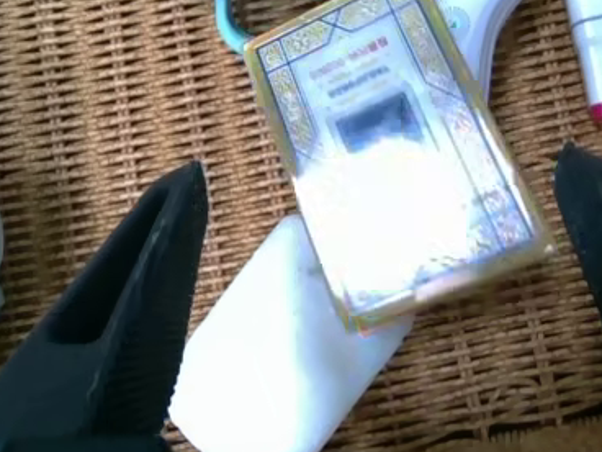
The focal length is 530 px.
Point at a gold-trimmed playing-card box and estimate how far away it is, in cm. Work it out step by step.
Position in the image: (416, 200)
Opposite edges: (329, 2), (453, 295)
Apparent span = sqrt((453 - 329)^2 + (295 - 2)^2) = 318 px
True span: about 8.9 cm
Depth = focal length * true span / apparent span = 530 * 8.9 / 318 = 14.8 cm
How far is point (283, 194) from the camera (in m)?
0.20
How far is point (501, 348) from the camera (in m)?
0.20
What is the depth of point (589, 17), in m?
0.19
